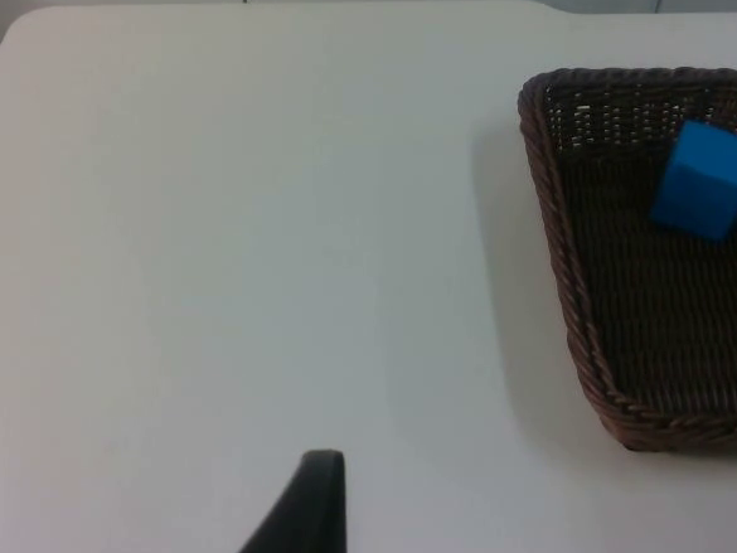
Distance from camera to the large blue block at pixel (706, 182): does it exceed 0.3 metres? yes
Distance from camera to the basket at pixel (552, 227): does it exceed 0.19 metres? yes
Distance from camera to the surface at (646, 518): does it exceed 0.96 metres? no
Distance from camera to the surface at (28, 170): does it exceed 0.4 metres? yes
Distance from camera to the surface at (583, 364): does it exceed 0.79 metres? no
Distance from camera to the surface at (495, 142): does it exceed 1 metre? no
